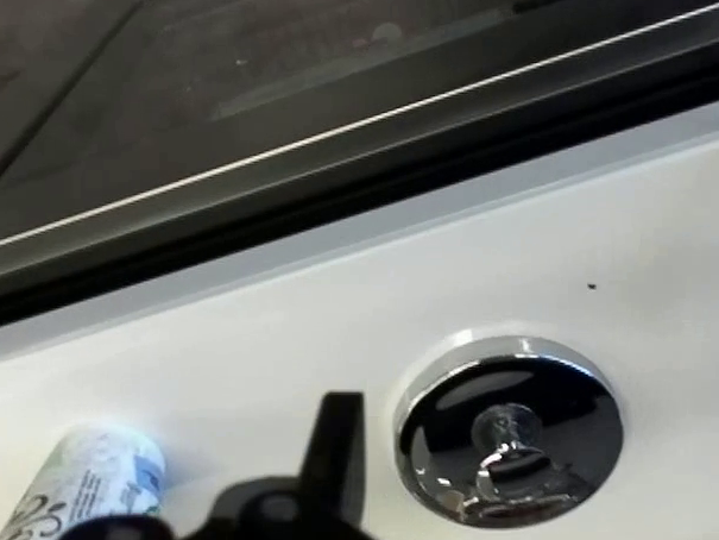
Query: Work out how far the lid seen at (509, 473) is from the camera's viewpoint.
Result: approximately 471 millimeters
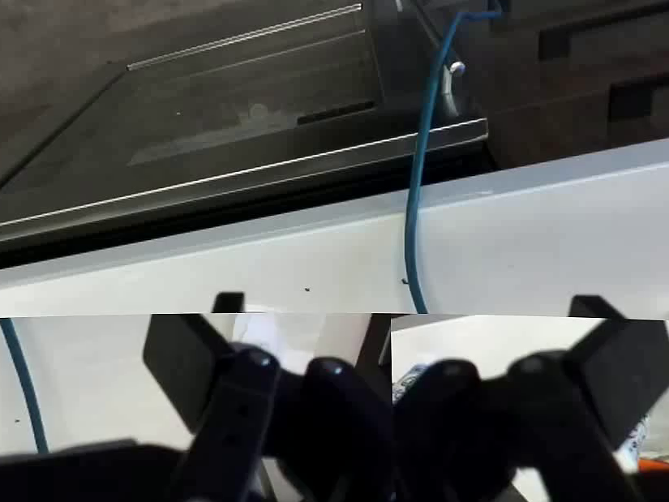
Query: Work out how far pixel (8, 51) is from the camera's viewpoint.
Result: approximately 1263 millimeters
